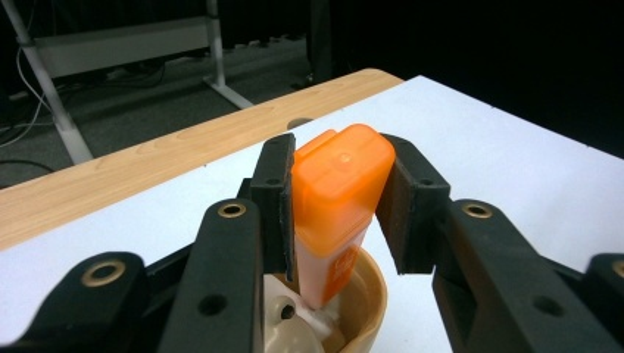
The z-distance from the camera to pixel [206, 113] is 162.5 cm.
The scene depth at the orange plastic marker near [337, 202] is 8.2 cm.
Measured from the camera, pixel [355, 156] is 8.7 cm away.
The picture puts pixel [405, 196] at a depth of 8.2 cm.
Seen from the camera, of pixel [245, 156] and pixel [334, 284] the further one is pixel [245, 156].
